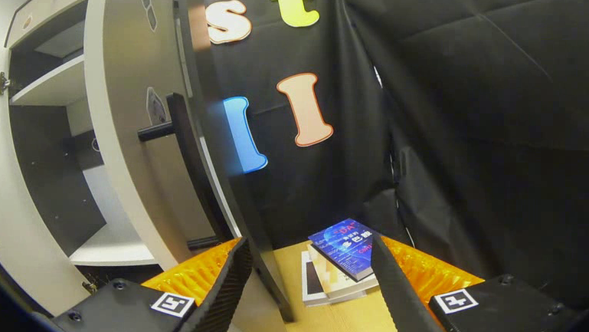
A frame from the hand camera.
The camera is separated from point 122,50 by 11.4 cm.
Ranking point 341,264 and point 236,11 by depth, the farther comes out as point 236,11.
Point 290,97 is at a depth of 90.0 cm.
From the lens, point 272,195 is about 92.5 cm away.
